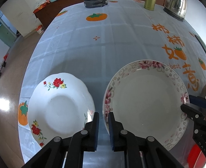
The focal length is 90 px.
The spot at column 31, row 61 has a depth from the camera of 10 inches.
As the crow flies, the spot at column 172, row 98 to the persimmon-print tablecloth at column 101, row 43 is 9 inches.
The distance between the lens and the persimmon-print tablecloth at column 101, row 43 is 9 inches.
The spot at column 30, row 100 is at a depth of 6 inches.
In this photo, of the spot at column 171, row 66 and the spot at column 172, row 98, the one closer to the camera is the spot at column 172, row 98.
